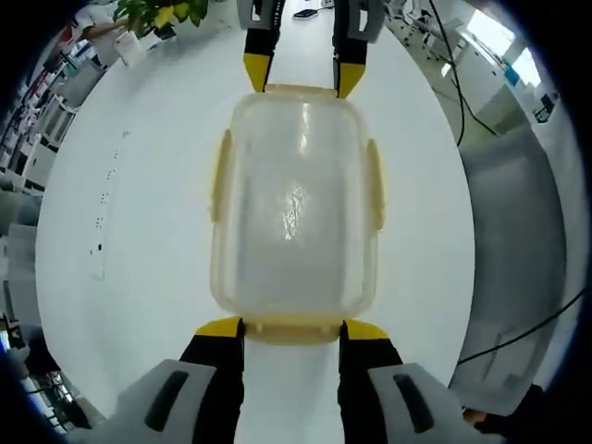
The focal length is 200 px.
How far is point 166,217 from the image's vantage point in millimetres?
205

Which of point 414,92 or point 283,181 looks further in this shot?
point 414,92

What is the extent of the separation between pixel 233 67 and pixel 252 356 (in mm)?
441

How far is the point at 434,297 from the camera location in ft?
0.614

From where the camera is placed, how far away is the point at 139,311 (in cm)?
18.4

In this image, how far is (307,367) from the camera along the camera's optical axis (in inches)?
6.93

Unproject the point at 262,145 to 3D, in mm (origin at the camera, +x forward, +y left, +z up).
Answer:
(190, 31, 88)

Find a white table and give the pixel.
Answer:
(139, 212)

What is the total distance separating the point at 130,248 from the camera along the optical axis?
0.650 ft

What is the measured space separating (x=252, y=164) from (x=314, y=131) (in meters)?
0.077

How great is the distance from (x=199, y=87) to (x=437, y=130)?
0.412 metres

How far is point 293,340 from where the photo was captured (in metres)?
0.109

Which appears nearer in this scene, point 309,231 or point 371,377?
point 371,377

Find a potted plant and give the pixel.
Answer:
[163,13]

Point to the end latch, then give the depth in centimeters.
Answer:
(291, 325), 10.8 centimeters

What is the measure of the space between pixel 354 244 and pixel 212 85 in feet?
1.076

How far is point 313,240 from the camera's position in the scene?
173mm

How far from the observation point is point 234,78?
0.245 meters

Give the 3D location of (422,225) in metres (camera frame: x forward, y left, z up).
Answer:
(0.202, -0.160, 0.006)

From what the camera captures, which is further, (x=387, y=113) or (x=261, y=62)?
(x=387, y=113)
